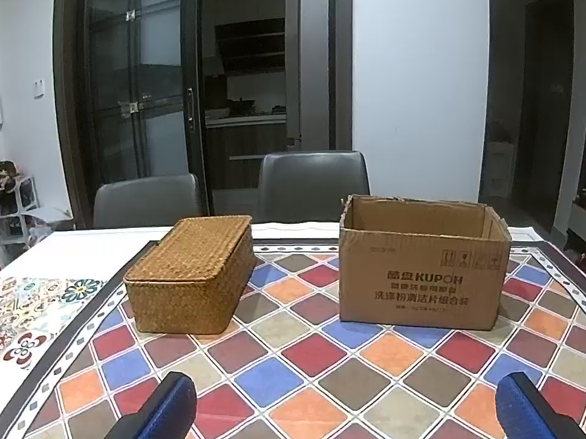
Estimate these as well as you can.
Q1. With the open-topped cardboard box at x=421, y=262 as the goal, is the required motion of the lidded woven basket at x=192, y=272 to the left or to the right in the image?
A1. right

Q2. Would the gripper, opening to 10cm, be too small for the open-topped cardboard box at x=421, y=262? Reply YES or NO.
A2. YES

